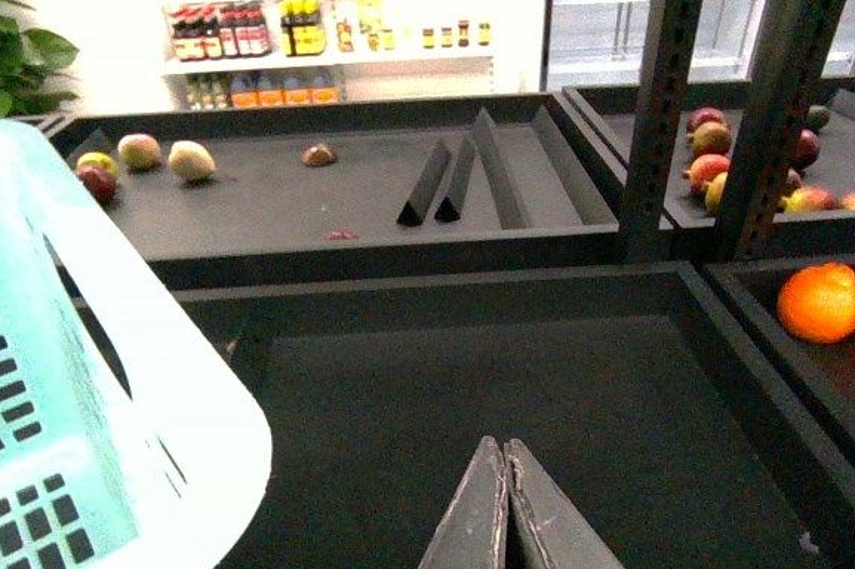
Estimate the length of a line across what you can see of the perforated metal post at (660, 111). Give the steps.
Actual size ≈ 5.1 cm
Edge pixels: (637, 108), (679, 115)
Size in pixels = sqrt((679 - 637)^2 + (115 - 108)^2) = 43 px
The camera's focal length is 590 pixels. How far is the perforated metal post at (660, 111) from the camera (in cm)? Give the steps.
Depth = focal length * actual size / size in pixels = 590 * 5.1 / 43 = 70.0 cm
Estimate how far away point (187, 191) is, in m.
1.199
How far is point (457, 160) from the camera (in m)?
1.220
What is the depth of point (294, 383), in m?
0.722
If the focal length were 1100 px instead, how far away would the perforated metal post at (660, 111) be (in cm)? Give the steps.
Depth = focal length * actual size / size in pixels = 1100 * 5.1 / 43 = 130.5 cm
